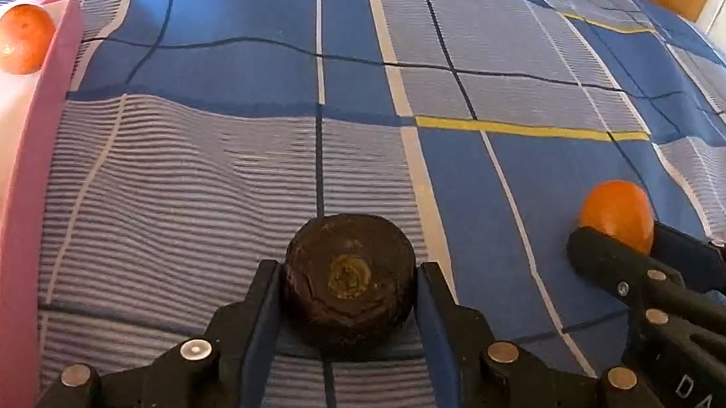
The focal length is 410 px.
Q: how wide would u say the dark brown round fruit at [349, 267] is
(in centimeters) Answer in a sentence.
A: The width across the dark brown round fruit at [349, 267] works out to 3.7cm.
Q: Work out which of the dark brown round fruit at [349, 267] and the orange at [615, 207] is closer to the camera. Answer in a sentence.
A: Between the orange at [615, 207] and the dark brown round fruit at [349, 267], the nearer to the camera turns out to be the dark brown round fruit.
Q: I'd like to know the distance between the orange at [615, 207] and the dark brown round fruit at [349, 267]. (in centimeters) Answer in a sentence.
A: The 3D distance between the orange at [615, 207] and the dark brown round fruit at [349, 267] comes to 10.9cm.
